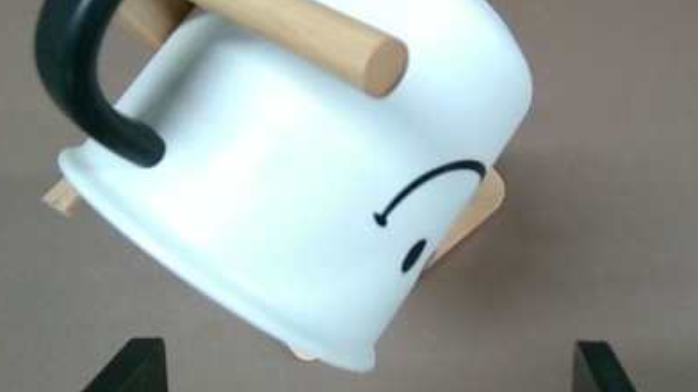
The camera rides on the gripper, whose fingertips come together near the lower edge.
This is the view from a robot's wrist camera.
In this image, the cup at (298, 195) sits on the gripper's left.
